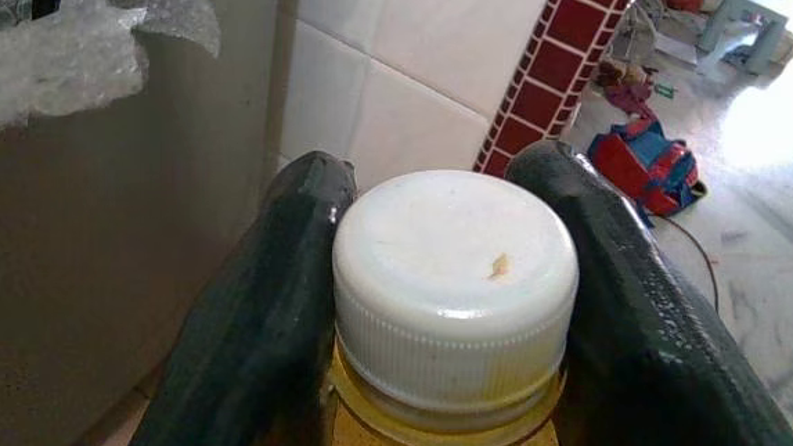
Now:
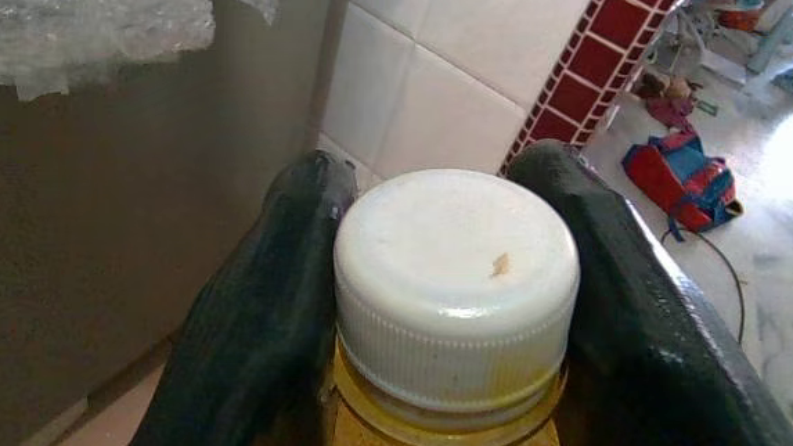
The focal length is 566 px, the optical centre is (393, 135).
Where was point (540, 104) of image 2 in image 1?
[503, 113]
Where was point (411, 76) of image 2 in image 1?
[368, 92]
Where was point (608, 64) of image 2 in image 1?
[568, 68]
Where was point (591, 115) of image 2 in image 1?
[556, 121]
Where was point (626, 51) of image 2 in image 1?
[585, 54]
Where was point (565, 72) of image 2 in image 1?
[525, 79]
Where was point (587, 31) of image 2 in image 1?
[544, 35]
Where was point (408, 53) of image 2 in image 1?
[364, 68]
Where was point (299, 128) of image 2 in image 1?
[256, 154]
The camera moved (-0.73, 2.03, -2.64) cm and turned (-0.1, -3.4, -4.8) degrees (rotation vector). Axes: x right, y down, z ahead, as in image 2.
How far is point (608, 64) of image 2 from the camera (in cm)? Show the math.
Match in image 1: (568, 68)
Lens distortion: small
With the camera's turn undone = (568, 68) rotated by (0.1, 3.4, 4.8) degrees = (611, 82)
Parallax in y = 82 − 64 = 18 px
Pixels from centre = 82 − 135 = -53 px
Depth = (focal length × move down − pixels from centre × move ahead) ÷ parallax = (566 × 2.03 − (-53) × (-2.64)) ÷ 18 = (1148.98 − 139.92) ÷ 18 = 1009.06 ÷ 18 = 56.1 cm
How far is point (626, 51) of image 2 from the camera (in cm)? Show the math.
Match in image 1: (585, 54)
Lens distortion: small
With the camera's turn undone = (585, 54) rotated by (0.1, 3.4, 4.8) degrees = (630, 69)
Parallax in y = 69 − 51 = 18 px
Pixels from centre = 69 − 135 = -66 px
Depth = (focal length × move down − pixels from centre × move ahead) ÷ parallax = (566 × 2.03 − (-66) × (-2.64)) ÷ 18 = (1148.98 − 174.24) ÷ 18 = 974.74 ÷ 18 = 54.2 cm
